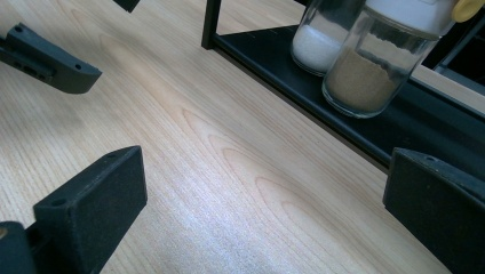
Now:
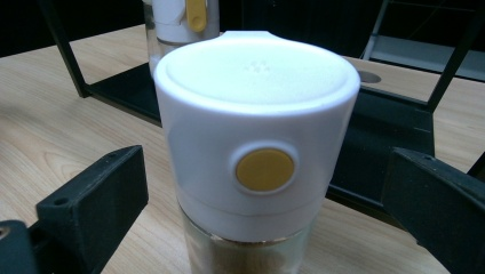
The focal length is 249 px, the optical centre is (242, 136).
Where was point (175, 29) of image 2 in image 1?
[419, 6]
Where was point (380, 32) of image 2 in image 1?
[451, 64]
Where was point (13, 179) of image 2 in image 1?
[155, 136]
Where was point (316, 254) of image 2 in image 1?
out of view
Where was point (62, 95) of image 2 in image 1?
[180, 37]
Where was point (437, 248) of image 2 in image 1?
on the gripper
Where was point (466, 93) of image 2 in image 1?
out of view
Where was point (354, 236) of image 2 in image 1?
out of view
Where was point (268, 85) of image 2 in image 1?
out of view
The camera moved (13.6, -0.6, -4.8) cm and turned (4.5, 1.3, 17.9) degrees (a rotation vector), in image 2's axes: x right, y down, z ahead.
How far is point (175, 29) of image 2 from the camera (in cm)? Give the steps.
Match in image 1: (419, 6)
Lens distortion: small
With the camera's turn undone = (419, 6) rotated by (-4.5, -1.3, -17.9) degrees = (361, -13)
Shift in x = 361 − 175 = 186 px
Pixels from centre = 361 − 242 = 119 px
Depth = (focal length × move right − pixels from centre × move ahead) / shift = (249 × 13.6 − 119 × (-4.8)) / 186 = (3386.4 − (-571.2)) / 186 = 3957.6 / 186 = 21.3 cm
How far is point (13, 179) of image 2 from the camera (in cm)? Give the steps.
Match in image 1: (155, 136)
Lens distortion: small
With the camera's turn undone = (155, 136) rotated by (-4.5, -1.3, -17.9) degrees = (155, 183)
Shift in x = 155 − 13 = 142 px
Pixels from centre = 155 − 242 = -87 px
Depth = (focal length × move right − pixels from centre × move ahead) / shift = (249 × 13.6 − (-87) × (-4.8)) / 142 = (3386.4 − 417.6) / 142 = 2968.8 / 142 = 20.9 cm
